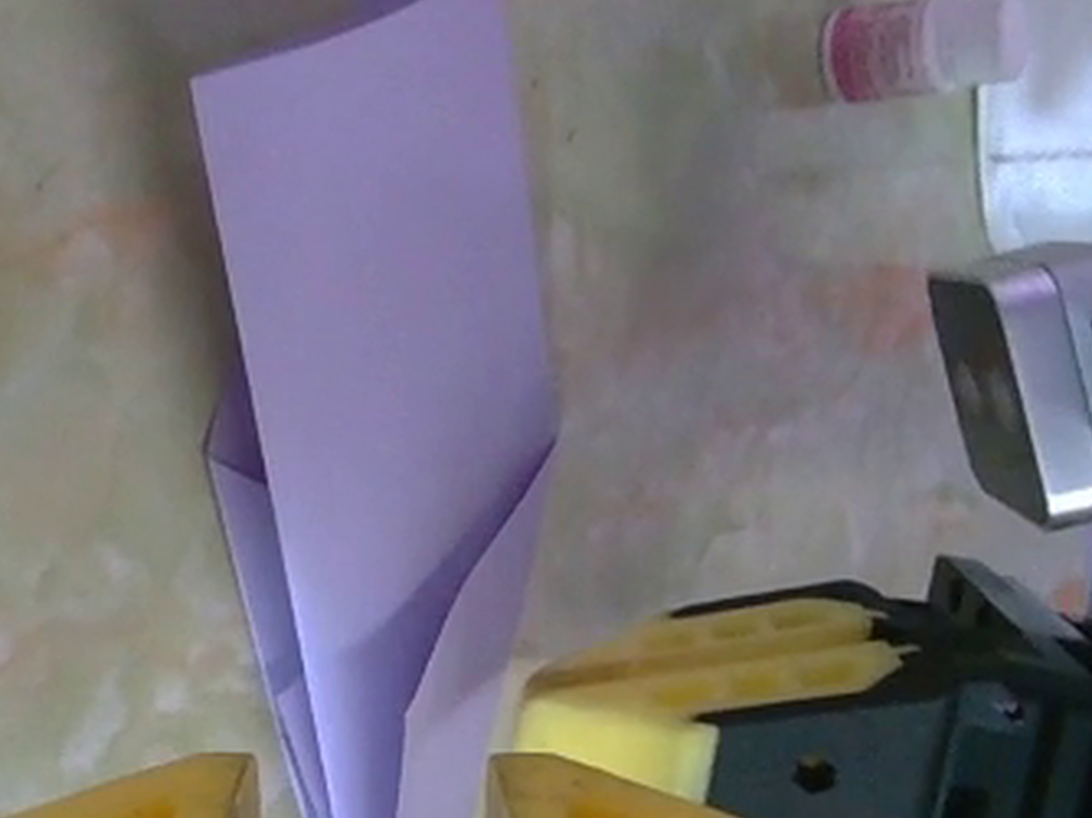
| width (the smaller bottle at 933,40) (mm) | 26 |
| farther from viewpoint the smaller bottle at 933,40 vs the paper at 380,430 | smaller bottle |
